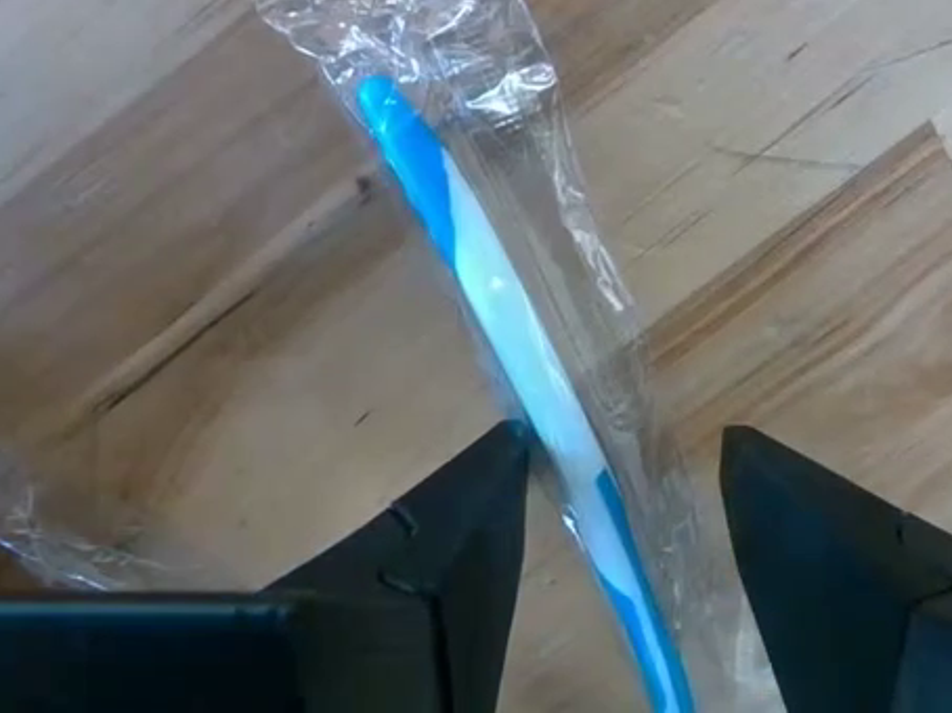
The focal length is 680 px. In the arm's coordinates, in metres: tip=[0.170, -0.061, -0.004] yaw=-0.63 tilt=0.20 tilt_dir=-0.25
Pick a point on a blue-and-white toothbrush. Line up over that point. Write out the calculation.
Blue-and-white toothbrush: pixel (439, 191)
Going straight down, the gripper lands at: (620, 459)
Offset right in the image ~ -0.027 m
Offset up in the image ~ 0.044 m
Image right, in the arm's axes = (cos(yaw), sin(yaw)) = (cos(-0.63), sin(-0.63)) = (0.808, -0.589)
Image up, in the arm's axes = (-sin(yaw), cos(yaw)) = (0.589, 0.808)
Move = offset right * image right + offset up * image up = -0.027 * (0.808, -0.589) + 0.044 * (0.589, 0.808) = (0.004, 0.051) m
New position = tip + move = (0.170, -0.061) + (0.004, 0.051) = (0.174, -0.010) m
Length of the move = sqrt(0.004**2 + 0.051**2) = 0.051 m
Lined up before moving (within 0.02 m)? 0.051 >= 0.02, so no
